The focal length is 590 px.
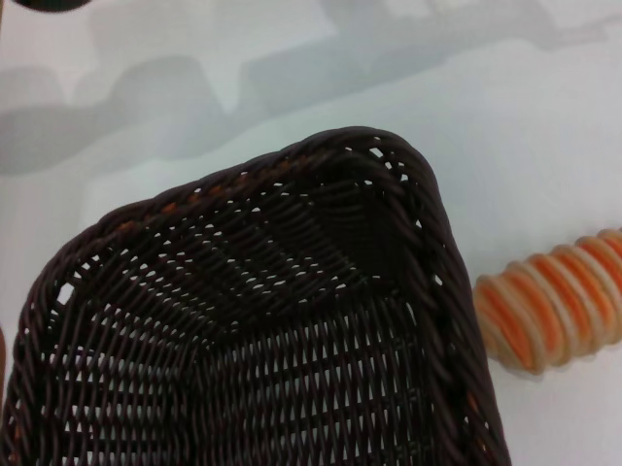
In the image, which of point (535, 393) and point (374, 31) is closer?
point (535, 393)

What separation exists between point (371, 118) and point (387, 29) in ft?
0.273

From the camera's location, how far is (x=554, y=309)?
1.066 ft

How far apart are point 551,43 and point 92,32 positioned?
1.192ft

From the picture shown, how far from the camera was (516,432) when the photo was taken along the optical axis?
1.129 ft

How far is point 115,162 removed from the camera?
42.4cm

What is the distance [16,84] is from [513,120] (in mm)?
377

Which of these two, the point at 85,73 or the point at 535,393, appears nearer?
the point at 535,393

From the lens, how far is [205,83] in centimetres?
45.4

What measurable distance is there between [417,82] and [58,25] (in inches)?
11.38

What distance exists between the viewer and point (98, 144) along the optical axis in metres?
0.431

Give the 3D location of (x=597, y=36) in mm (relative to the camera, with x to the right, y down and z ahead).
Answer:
(223, -158, 473)

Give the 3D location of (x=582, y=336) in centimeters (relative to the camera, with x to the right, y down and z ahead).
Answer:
(14.5, 5.6, 32.6)

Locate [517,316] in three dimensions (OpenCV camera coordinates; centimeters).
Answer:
(10.9, 4.5, 32.4)

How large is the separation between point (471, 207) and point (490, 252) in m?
0.035

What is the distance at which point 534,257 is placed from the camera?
0.355 metres

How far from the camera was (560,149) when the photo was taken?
1.406ft

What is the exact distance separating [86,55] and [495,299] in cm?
35.8

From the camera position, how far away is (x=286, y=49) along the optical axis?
46.5 cm

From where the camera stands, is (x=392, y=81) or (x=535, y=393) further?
(x=392, y=81)

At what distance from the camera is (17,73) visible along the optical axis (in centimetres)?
45.8
